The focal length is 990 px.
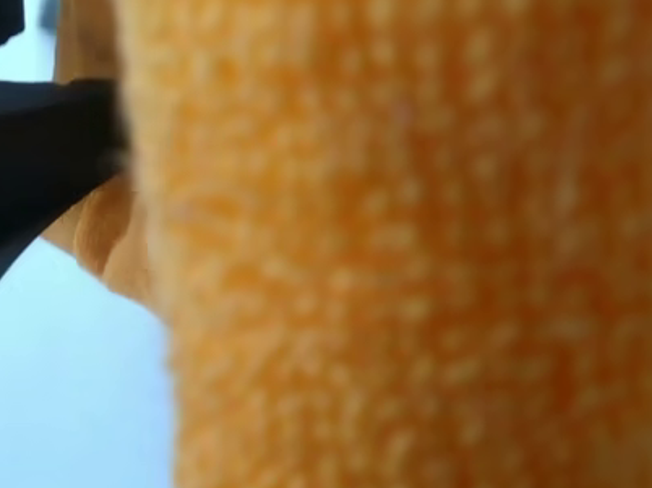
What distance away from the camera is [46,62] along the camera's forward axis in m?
0.305

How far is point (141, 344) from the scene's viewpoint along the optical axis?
30.3cm

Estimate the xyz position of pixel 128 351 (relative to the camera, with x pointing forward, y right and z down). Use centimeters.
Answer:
(30.9, -6.2, 3.4)

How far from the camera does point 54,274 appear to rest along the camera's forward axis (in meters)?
0.329

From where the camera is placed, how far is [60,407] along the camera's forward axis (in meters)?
0.345

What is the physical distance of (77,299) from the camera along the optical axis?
0.323 metres

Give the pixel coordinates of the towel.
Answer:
(407, 235)

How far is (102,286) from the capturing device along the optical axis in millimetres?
311

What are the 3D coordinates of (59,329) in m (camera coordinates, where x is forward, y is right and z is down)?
(0.334, -0.091, 0.029)

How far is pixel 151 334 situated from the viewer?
0.977 feet

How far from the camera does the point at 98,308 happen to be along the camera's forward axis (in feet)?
1.036
